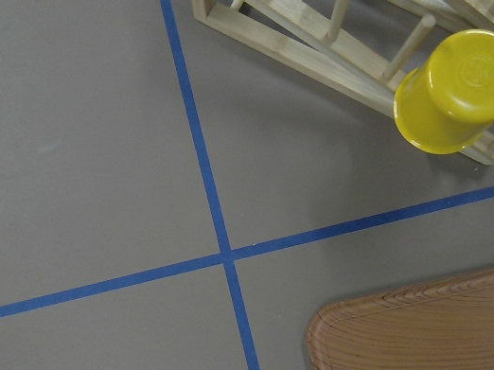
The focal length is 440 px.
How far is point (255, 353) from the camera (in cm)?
39.1
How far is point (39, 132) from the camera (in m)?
0.418
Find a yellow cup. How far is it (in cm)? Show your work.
Pixel: (475, 78)
Endpoints: (431, 56), (489, 126)
Size in pixels = sqrt((489 - 431)**2 + (126 - 56)**2) = 91 px
True size ~ 6.0 cm
Distance = focal length * true size / size in pixels = 440 * 6.0 / 91 = 29.0 cm
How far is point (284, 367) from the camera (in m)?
0.389
